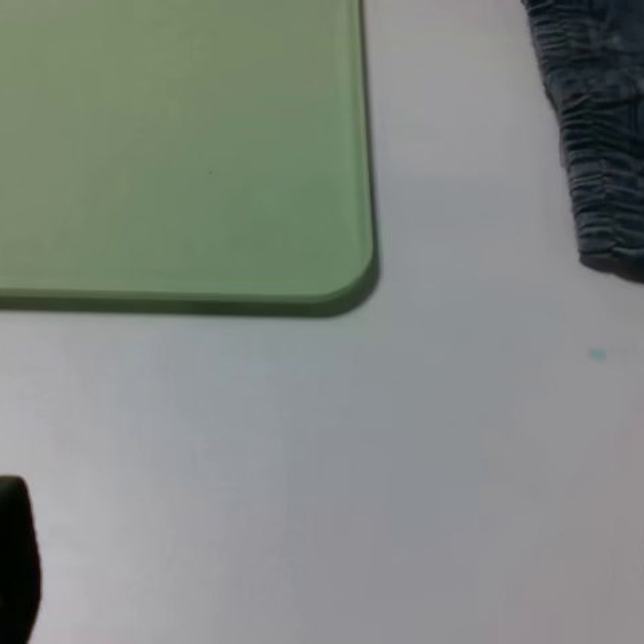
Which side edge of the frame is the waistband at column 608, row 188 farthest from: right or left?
left

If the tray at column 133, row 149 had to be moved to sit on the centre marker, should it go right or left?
right

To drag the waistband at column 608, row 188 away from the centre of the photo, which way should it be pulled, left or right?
right

